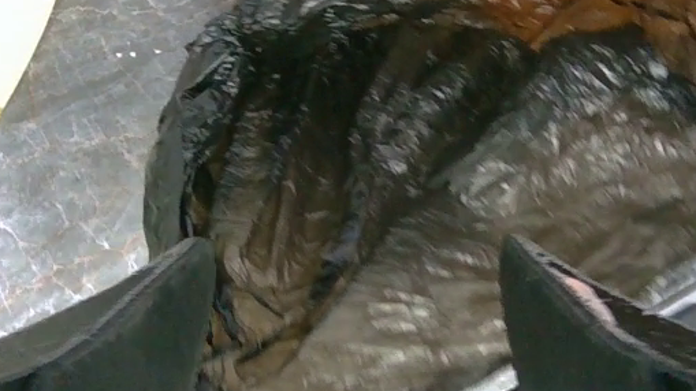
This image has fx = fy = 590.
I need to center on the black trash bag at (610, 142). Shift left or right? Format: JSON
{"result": "right"}
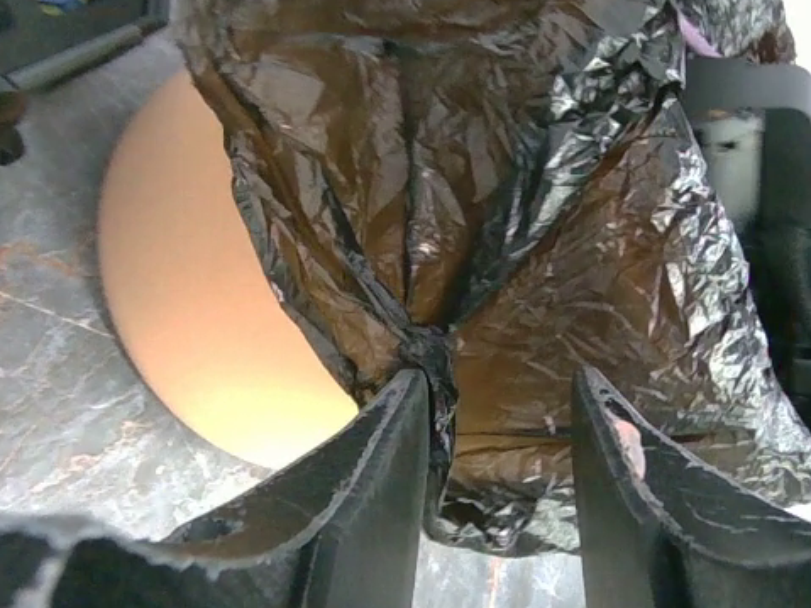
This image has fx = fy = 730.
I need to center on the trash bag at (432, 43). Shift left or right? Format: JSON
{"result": "left"}
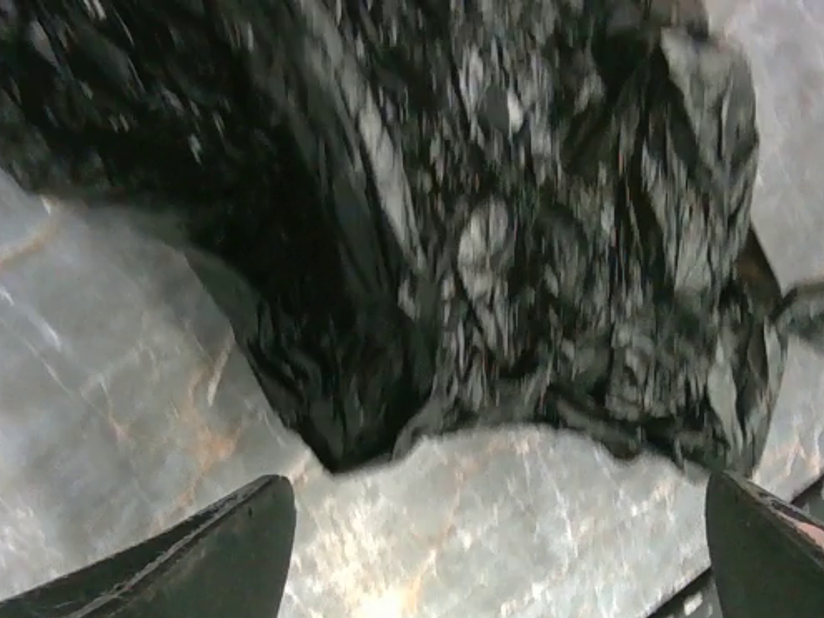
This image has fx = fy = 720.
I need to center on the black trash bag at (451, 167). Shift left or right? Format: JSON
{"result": "left"}
